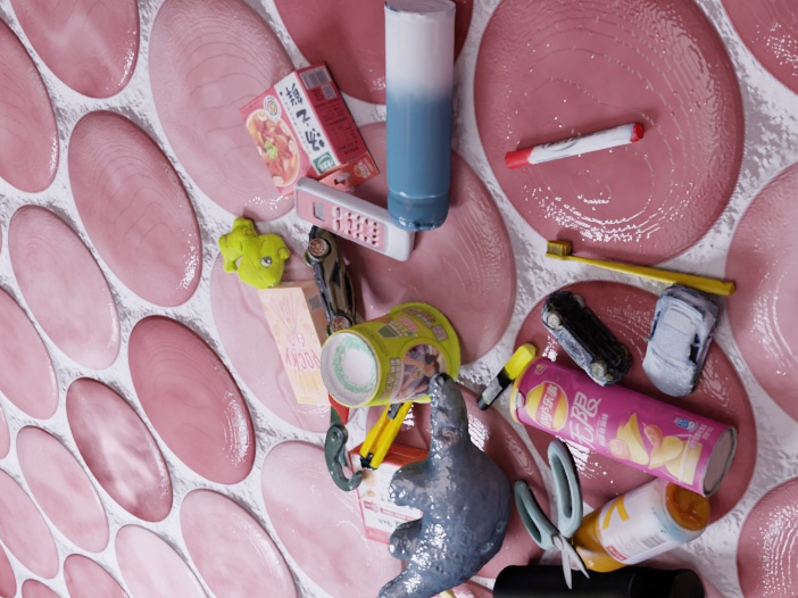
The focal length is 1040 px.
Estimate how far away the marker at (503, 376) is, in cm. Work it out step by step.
Edge pixels: (533, 344), (479, 409)
Real size parallel to the image plane ≈ 8.8 cm
Size in the image = √((533 - 479)² + (409 - 344)²) = 85 px
Distance from the camera = focal length × real size / size in the image = 1040 × 8.8 / 85 = 107.7 cm
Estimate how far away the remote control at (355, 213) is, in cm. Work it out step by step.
Edge pixels: (295, 194), (413, 244)
Real size parallel to the image plane ≈ 13.5 cm
Size in the image = √((413 - 295)² + (244 - 194)²) = 128 px
Distance from the camera = focal length × real size / size in the image = 1040 × 13.5 / 128 = 109.7 cm
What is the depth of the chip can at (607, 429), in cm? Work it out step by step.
Edge pixels: (506, 367), (732, 460)
Real size parallel to the image plane ≈ 23.2 cm
Size in the image = √((732 - 506)² + (460 - 367)²) = 244 px
Distance from the camera = focal length × real size / size in the image = 1040 × 23.2 / 244 = 98.9 cm
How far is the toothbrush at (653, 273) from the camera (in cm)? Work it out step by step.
Edge pixels: (546, 246), (735, 289)
Real size parallel to the image plane ≈ 17.4 cm
Size in the image = √((735 - 546)² + (289 - 246)²) = 194 px
Distance from the camera = focal length × real size / size in the image = 1040 × 17.4 / 194 = 93.3 cm
